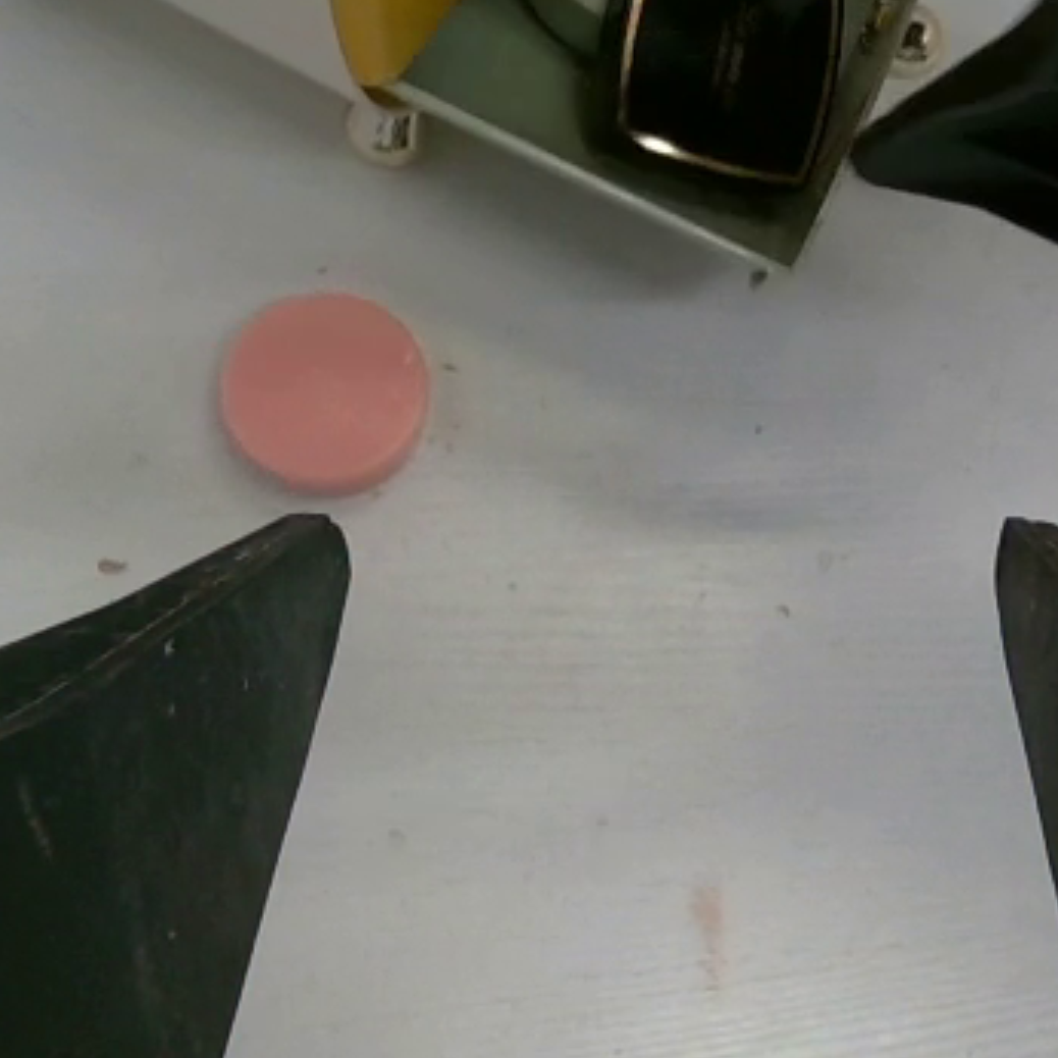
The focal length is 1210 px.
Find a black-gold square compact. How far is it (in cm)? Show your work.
Position in the image: (732, 44)
Edge pixels: (622, 26), (834, 84)
Size in the image = sqrt((834 - 622)**2 + (84 - 26)**2) = 220 px
Real size ~ 6.1 cm
Distance from the camera = focal length * real size / size in the image = 1210 * 6.1 / 220 = 33.5 cm
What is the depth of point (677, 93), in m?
0.33
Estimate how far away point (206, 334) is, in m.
0.34
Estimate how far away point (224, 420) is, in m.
0.34
